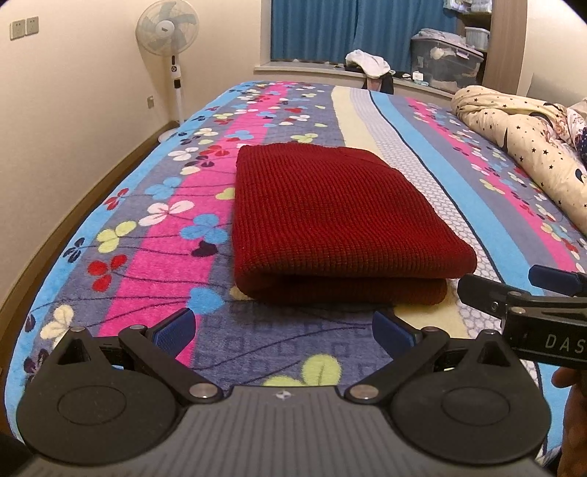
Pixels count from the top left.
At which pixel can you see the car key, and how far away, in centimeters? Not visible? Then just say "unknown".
unknown
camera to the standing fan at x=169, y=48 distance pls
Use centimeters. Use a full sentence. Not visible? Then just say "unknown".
The distance between the lens and the standing fan at x=169, y=48 is 135 centimetres.
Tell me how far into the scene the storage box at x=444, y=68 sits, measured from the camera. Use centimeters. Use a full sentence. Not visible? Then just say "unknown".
The storage box at x=444, y=68 has a depth from the camera of 157 centimetres.
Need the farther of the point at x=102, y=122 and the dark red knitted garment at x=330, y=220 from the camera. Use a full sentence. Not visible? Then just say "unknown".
Measured from the camera, the farther of the point at x=102, y=122 and the dark red knitted garment at x=330, y=220 is the point at x=102, y=122.
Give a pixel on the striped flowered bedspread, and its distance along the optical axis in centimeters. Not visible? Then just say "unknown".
x=161, y=257, 31 centimetres
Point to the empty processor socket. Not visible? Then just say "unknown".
unknown
